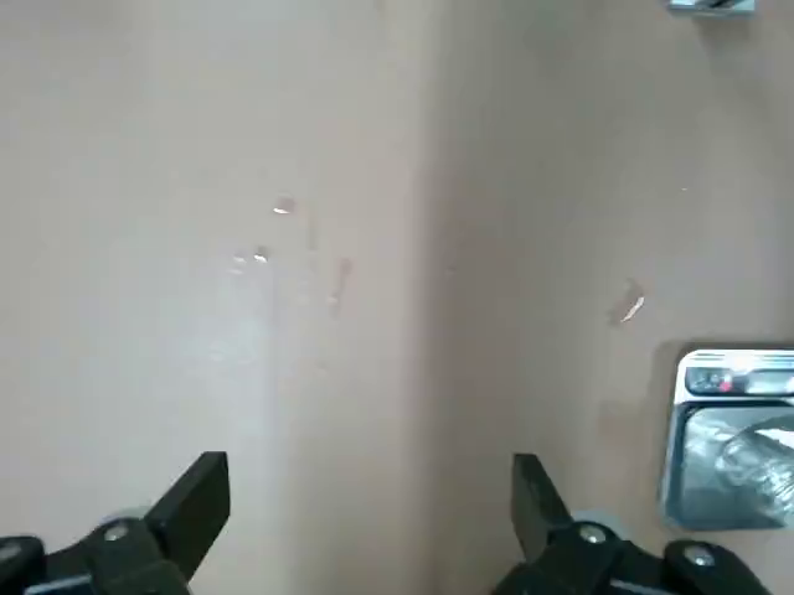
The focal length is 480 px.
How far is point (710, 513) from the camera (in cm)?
52.7
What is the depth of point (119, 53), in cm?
44.6
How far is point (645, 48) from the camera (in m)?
0.467
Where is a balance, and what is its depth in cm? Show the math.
Location: (732, 434)
Endpoints: (727, 348), (727, 531)
Apparent span = 531 − 348 = 183 px
True span ≈ 20.8 cm
Distance = focal length × true span ÷ apparent span = 480 × 20.8 ÷ 183 = 54.6 cm
